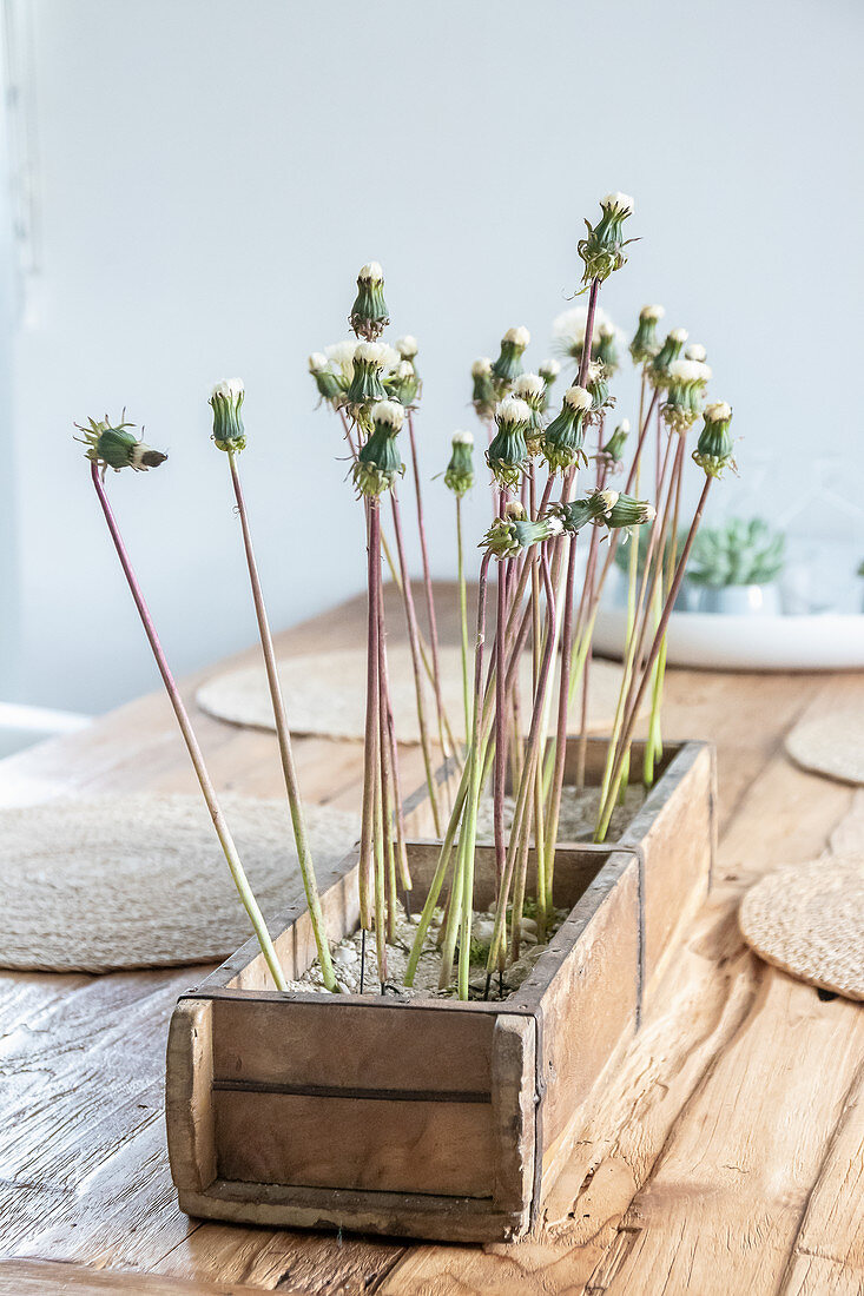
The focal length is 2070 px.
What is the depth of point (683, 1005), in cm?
109.5
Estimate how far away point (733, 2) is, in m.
2.48
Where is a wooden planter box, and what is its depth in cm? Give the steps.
Position in the image: (430, 1062)
Opposite edges: (182, 1205), (711, 864)
Apparent size = √((711 − 182)² + (1205 − 864)²) = 629 px
True size ≈ 26.2 cm
Depth = focal length × true size / apparent size = 2070 × 26.2 / 629 = 86.2 cm
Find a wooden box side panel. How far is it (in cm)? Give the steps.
Position in the image: (355, 1210)
Opposite edges: (178, 1197), (523, 1223)
Apparent size = √((523 − 178)² + (1223 − 1197)²) = 346 px
True size ≈ 14.3 cm
Depth = focal length × true size / apparent size = 2070 × 14.3 / 346 = 85.6 cm
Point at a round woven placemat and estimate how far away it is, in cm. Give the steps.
Position in the image: (344, 695)
Opposite edges: (196, 699), (617, 691)
Apparent size = √((617 − 196)² + (699 − 691)²) = 421 px
True size ≈ 38.7 cm
Depth = focal length × true size / apparent size = 2070 × 38.7 / 421 = 190.3 cm
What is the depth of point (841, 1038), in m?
1.05
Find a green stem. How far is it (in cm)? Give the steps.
Position in the image: (283, 738)
Opposite edges: (229, 450), (330, 986)
Apparent size = √((330 − 229)² + (986 − 450)²) = 545 px
True size ≈ 23.6 cm
Depth = focal length × true size / apparent size = 2070 × 23.6 / 545 = 89.6 cm
